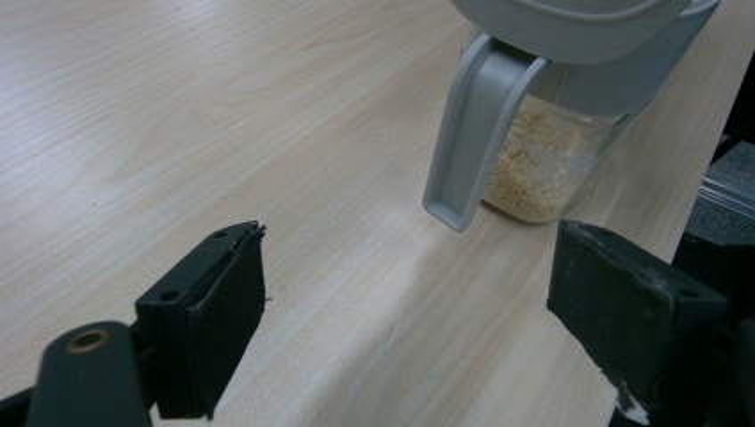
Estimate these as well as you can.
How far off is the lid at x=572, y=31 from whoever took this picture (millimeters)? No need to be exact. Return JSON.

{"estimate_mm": 103}

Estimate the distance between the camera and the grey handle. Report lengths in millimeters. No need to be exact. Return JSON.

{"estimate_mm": 119}

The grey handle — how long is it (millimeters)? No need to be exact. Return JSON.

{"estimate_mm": 67}

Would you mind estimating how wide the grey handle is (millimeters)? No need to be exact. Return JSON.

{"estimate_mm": 21}

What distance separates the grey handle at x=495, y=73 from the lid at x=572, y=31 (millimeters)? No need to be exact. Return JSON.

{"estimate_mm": 23}

